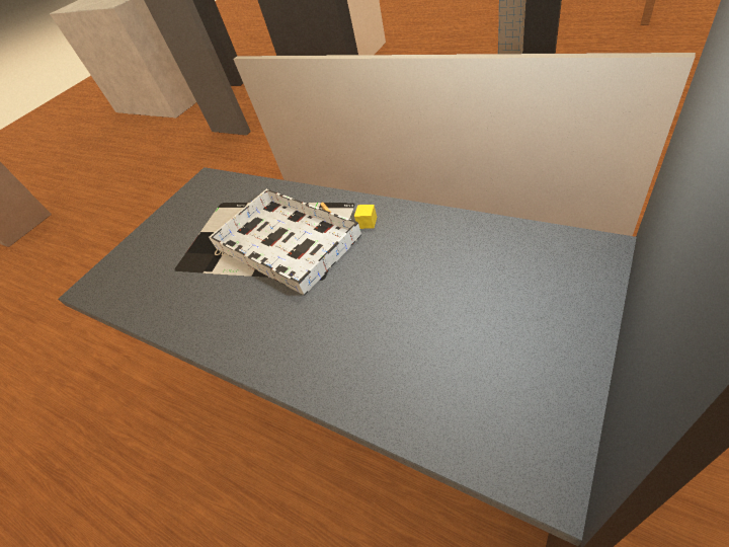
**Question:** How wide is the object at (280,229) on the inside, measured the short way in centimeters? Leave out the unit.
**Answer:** 18.8

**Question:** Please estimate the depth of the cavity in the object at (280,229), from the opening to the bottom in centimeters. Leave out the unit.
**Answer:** 3.5

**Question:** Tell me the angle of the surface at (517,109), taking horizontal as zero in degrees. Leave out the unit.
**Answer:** 90

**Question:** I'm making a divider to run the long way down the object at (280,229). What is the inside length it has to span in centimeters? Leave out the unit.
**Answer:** 29.9

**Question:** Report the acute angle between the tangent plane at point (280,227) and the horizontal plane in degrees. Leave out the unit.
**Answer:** 0

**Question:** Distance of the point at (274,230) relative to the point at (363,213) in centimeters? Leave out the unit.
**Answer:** 23.4

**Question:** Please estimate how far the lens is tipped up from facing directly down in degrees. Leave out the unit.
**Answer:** 44

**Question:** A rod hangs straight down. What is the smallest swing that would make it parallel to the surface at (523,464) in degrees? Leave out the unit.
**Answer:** 90

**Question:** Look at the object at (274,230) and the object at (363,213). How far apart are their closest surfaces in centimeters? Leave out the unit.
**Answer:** 1.3

